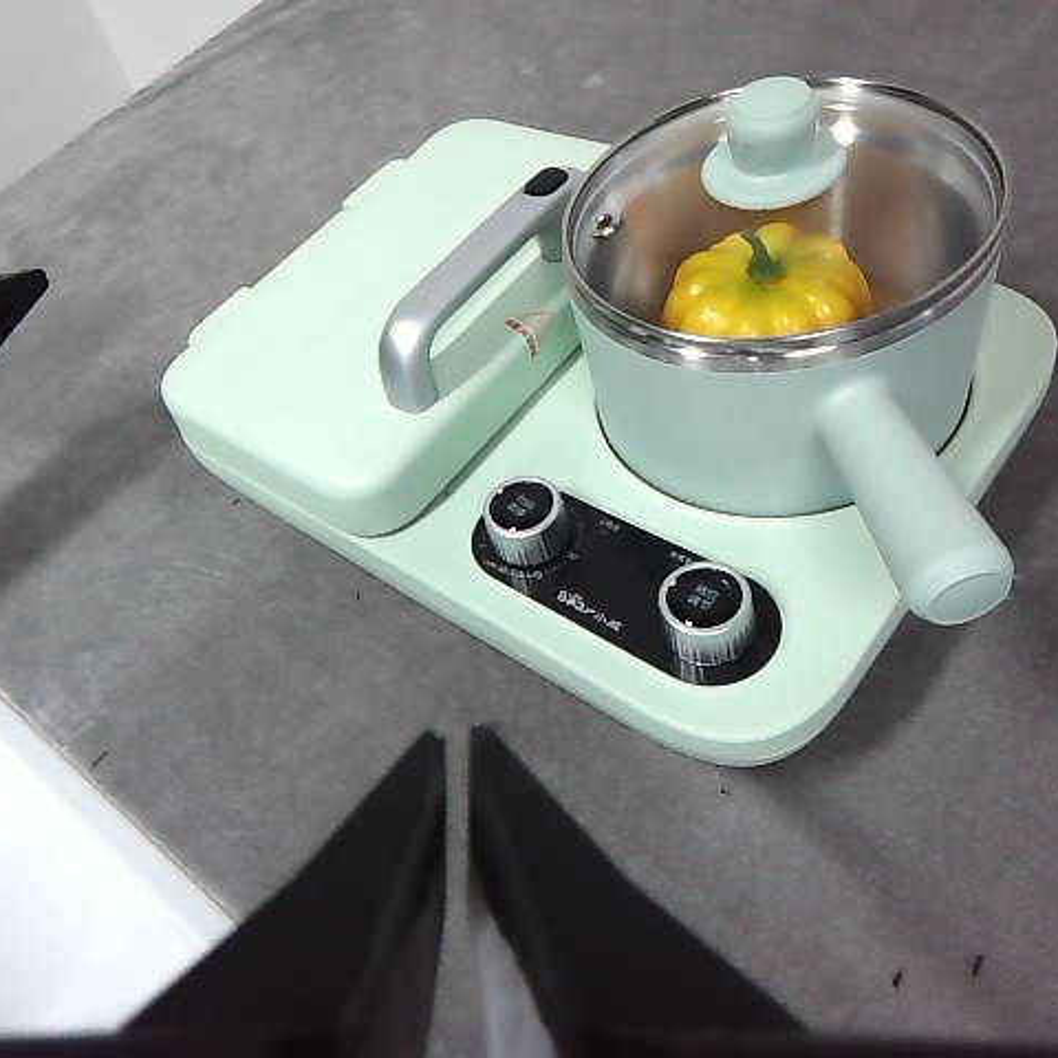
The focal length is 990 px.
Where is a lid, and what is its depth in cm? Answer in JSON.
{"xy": [862, 164], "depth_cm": 37.9}
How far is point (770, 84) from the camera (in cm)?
33.5
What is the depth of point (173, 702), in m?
0.481
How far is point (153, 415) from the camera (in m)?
0.620
